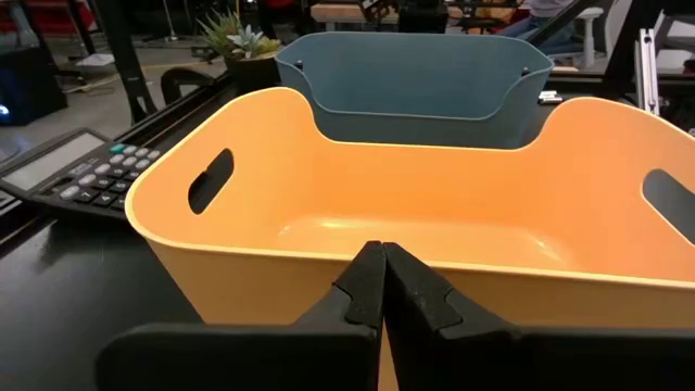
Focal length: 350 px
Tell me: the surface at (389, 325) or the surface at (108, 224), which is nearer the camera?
the surface at (389, 325)
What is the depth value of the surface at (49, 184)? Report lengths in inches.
14.4 inches
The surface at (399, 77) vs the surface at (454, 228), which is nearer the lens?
the surface at (454, 228)
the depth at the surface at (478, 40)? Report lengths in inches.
18.7 inches
